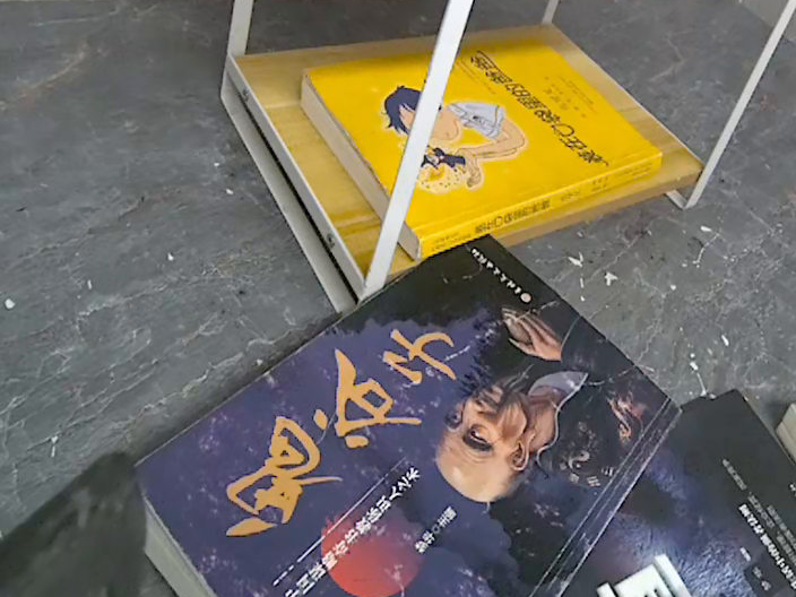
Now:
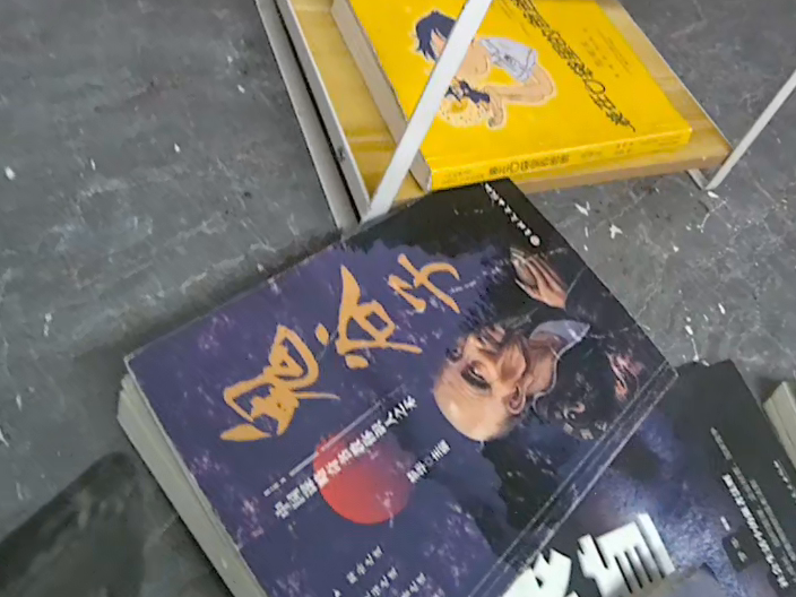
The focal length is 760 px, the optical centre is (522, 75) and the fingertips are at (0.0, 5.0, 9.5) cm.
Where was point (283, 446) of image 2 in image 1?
[289, 534]
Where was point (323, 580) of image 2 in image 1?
out of view
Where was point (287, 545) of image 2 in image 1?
out of view
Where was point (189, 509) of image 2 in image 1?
out of view
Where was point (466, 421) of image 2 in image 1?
[470, 484]
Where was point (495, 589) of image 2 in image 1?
out of view
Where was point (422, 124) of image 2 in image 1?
[404, 197]
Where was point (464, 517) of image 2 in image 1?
[475, 580]
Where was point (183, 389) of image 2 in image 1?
[187, 492]
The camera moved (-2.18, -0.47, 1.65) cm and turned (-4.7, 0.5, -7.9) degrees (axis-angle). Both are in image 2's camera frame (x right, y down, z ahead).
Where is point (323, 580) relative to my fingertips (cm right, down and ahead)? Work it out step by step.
Match in image 1: out of view, so can't triangulate
Depth ≈ 26.0 cm
Right of the camera ≈ -6.8 cm
Down from the camera ≈ 16.2 cm
Offset = (right, down, depth) - fingertips = (-6.8, 16.2, 26.0) - (0.0, 5.0, 9.5) = (-6.8, 11.2, 16.5) cm
Between the fingers? no
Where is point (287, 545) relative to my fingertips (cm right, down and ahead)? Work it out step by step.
Match in image 1: out of view, so can't triangulate
Depth ≈ 26.3 cm
Right of the camera ≈ -8.2 cm
Down from the camera ≈ 15.3 cm
Offset = (right, down, depth) - fingertips = (-8.2, 15.3, 26.3) - (0.0, 5.0, 9.5) = (-8.2, 10.3, 16.8) cm
Between the fingers? no
